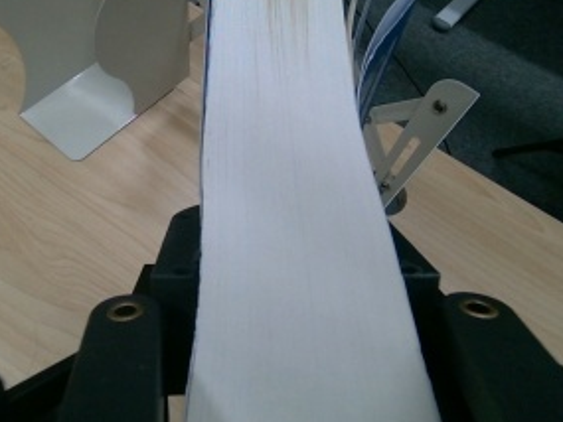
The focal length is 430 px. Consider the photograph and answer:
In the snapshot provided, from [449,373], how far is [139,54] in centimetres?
34.3

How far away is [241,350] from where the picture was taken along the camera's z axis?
0.065m

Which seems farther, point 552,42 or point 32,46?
point 552,42

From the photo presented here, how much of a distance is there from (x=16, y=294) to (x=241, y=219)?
326mm

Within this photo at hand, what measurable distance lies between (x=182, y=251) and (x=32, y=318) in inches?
11.90

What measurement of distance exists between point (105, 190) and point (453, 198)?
1.077 feet

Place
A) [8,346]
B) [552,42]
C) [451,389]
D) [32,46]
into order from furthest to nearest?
[552,42] > [32,46] > [8,346] > [451,389]

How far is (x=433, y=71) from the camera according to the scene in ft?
4.943

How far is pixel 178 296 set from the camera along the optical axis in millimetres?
74

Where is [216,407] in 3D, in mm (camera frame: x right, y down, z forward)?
(-9, 28, 61)

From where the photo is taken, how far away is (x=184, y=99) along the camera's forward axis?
0.437 m

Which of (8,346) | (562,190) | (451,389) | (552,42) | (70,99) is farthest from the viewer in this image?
(552,42)

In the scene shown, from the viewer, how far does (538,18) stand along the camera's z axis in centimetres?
171.8

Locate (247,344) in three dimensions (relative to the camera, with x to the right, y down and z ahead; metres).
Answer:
(-0.005, 0.021, 0.066)

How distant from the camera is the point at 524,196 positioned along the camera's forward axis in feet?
4.301

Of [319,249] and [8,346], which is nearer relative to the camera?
[319,249]

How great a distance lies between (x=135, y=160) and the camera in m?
0.395

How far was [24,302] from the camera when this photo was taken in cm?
32.0

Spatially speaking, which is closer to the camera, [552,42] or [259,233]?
[259,233]

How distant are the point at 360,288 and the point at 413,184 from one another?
37.7cm

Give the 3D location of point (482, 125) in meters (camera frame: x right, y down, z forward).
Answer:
(0.631, -0.272, 1.419)

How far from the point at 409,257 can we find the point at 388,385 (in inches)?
1.00

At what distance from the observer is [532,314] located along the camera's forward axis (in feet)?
1.271
